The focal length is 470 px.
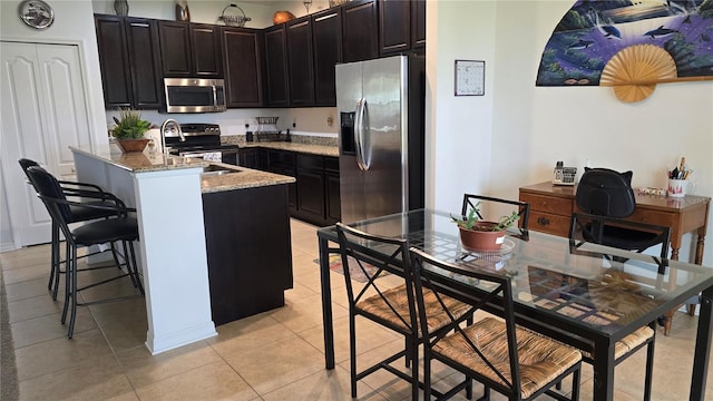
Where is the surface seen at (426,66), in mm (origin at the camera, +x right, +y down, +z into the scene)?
(554, -1068, 3766)

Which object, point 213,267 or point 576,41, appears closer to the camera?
point 213,267

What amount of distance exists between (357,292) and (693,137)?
239cm

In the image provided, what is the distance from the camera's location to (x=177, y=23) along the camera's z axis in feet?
18.5

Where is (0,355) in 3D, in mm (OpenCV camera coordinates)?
(-2019, 881, 2684)

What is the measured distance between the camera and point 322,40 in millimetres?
5219

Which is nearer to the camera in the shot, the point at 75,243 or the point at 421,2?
the point at 75,243

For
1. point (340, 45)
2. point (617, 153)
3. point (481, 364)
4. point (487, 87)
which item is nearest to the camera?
point (481, 364)

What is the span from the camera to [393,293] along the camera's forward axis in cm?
224

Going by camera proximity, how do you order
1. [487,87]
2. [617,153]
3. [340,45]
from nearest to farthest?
[617,153] → [487,87] → [340,45]

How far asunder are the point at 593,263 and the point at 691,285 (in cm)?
35

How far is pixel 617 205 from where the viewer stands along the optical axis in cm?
273

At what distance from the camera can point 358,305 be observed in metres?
2.17

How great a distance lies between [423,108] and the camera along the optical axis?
12.8 feet

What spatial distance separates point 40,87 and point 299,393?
166 inches

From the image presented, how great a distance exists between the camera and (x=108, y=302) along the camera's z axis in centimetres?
325

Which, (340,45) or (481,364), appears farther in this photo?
(340,45)

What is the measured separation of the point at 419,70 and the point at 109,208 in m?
2.47

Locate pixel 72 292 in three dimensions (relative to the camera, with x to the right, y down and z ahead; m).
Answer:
(-1.74, 0.56, 2.90)

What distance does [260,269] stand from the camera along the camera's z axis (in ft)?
10.1

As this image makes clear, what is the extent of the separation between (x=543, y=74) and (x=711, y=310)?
2446mm

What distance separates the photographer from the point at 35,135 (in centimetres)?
468

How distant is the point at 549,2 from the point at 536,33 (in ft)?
0.77
